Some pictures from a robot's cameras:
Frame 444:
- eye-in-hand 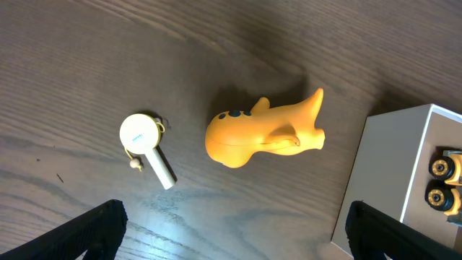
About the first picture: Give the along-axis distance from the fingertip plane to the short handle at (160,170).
17.0 cm

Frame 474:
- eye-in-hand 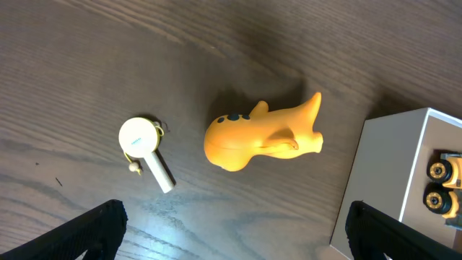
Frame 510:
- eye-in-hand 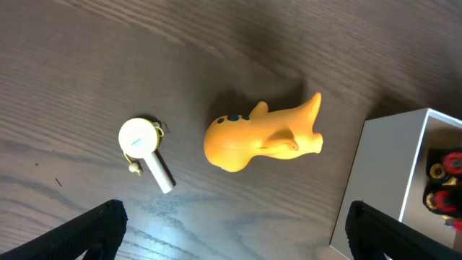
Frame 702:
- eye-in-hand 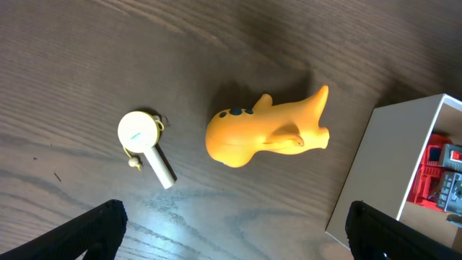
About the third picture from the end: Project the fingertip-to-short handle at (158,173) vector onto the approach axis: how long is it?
16.9 cm

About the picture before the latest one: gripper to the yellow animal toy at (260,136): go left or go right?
Right

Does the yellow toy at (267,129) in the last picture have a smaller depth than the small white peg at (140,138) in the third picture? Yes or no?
Yes

